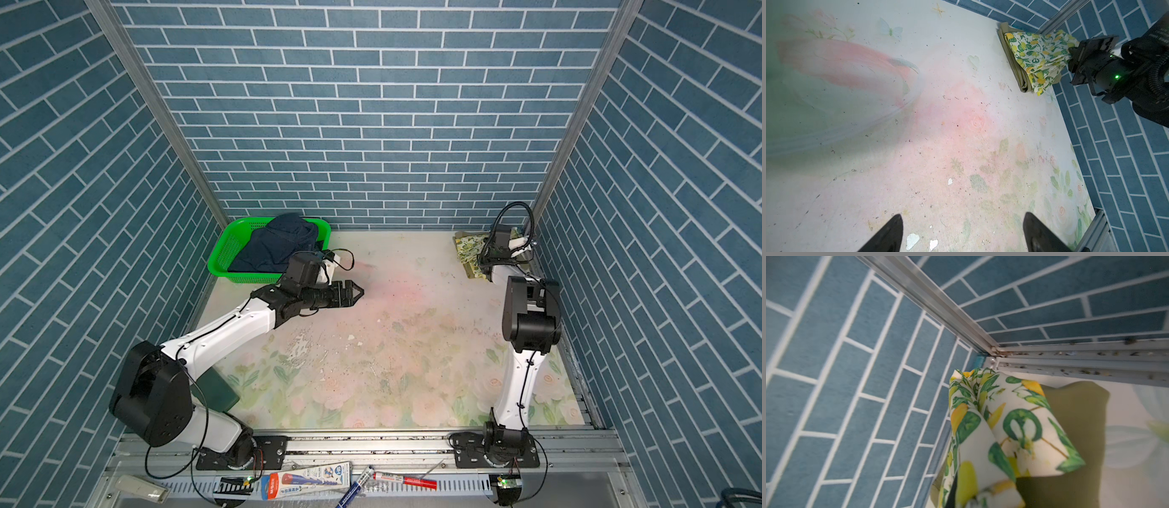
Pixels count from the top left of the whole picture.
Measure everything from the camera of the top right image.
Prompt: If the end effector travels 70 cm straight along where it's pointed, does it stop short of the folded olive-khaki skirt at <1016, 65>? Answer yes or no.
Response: no

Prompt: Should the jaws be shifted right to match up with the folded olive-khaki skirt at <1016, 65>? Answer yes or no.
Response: yes

